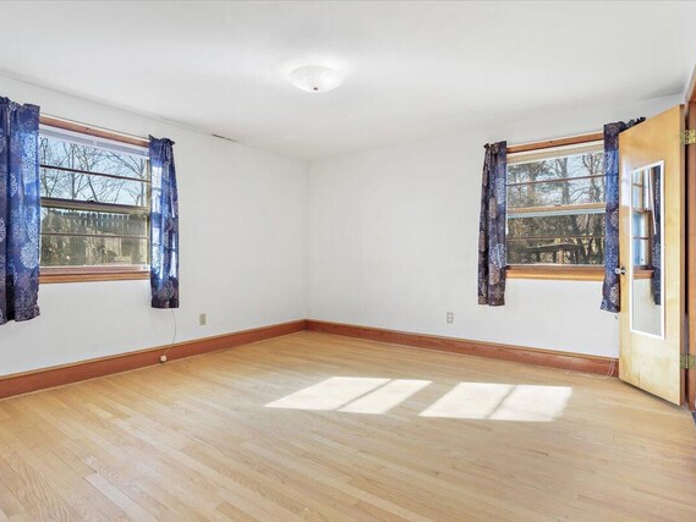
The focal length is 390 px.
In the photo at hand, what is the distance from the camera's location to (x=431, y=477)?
6.15 feet

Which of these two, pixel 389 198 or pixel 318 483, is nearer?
pixel 318 483

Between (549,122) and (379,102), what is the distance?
1732 mm

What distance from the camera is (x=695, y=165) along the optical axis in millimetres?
2671

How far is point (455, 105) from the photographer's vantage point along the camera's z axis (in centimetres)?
349

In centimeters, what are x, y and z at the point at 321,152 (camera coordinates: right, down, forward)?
(-35, -145, 519)

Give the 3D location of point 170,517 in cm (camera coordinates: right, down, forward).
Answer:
(-73, 105, 162)

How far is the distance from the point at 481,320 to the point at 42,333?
4.01 meters

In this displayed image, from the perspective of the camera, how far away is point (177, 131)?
4.13 metres

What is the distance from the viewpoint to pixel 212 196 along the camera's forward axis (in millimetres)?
4457

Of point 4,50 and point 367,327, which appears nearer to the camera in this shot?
point 4,50

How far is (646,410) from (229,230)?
4245mm

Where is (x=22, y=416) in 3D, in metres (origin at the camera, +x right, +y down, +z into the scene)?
(-2.17, 1.04, 2.67)

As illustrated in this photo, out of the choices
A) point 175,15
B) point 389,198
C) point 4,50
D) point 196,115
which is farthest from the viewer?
point 389,198

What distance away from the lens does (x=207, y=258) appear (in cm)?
441

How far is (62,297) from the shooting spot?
3319 mm

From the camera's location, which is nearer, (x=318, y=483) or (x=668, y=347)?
(x=318, y=483)

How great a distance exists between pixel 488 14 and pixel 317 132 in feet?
8.00

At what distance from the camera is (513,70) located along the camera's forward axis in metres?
2.81

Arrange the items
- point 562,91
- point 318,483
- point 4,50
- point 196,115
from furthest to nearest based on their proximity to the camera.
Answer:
1. point 196,115
2. point 562,91
3. point 4,50
4. point 318,483

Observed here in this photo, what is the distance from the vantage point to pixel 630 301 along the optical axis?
10.4 feet

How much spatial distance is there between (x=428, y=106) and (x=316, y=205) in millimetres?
2505

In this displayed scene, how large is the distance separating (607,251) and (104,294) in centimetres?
446
